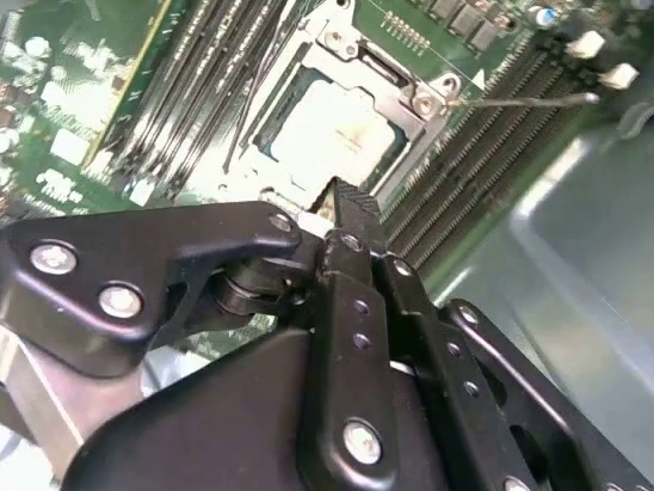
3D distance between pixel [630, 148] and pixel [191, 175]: 0.19 m.
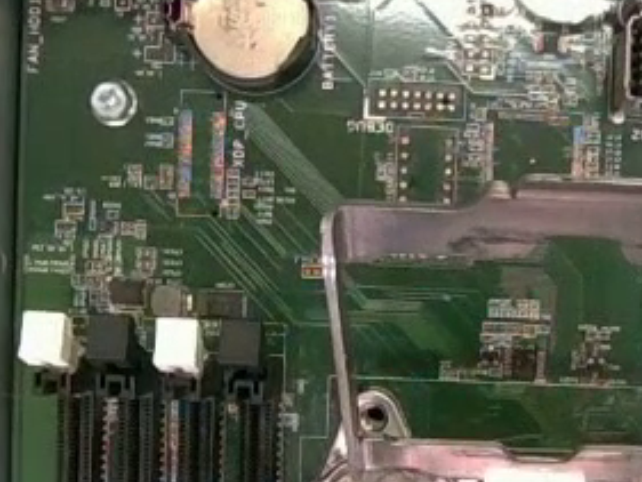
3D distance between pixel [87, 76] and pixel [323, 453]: 0.08 m.
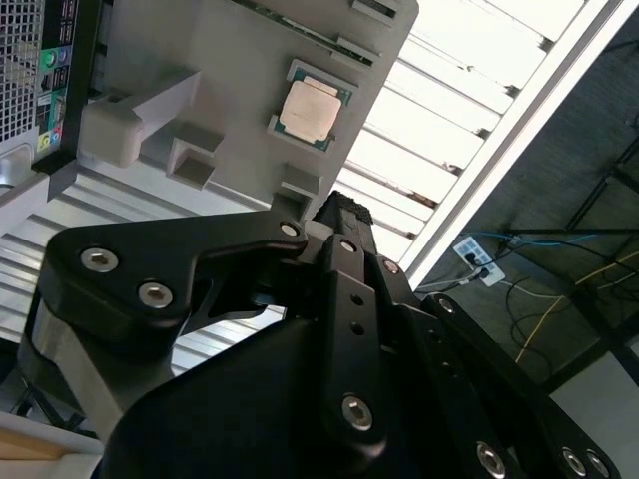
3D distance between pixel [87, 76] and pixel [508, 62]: 0.34 m.
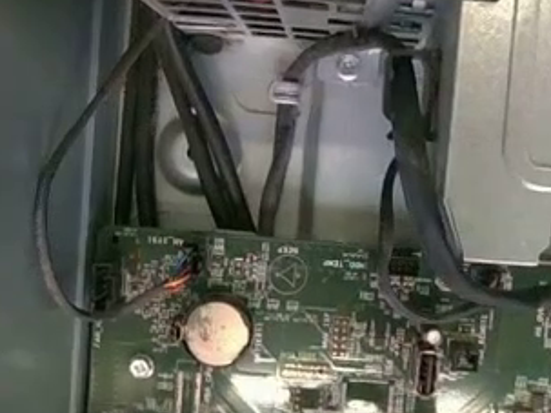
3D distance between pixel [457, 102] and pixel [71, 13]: 0.12 m.
